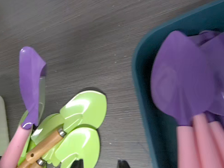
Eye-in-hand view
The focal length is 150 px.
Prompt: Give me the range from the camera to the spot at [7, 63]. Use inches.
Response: approx. 17.6 inches

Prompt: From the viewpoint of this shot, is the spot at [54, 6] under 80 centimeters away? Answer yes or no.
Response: yes

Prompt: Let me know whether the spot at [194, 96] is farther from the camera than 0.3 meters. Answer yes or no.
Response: no

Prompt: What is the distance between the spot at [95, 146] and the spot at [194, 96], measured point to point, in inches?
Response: approx. 7.0 inches

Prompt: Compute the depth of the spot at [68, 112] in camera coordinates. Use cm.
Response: approx. 30.3 centimeters

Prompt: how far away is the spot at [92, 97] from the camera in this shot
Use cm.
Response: approx. 29.3 centimeters

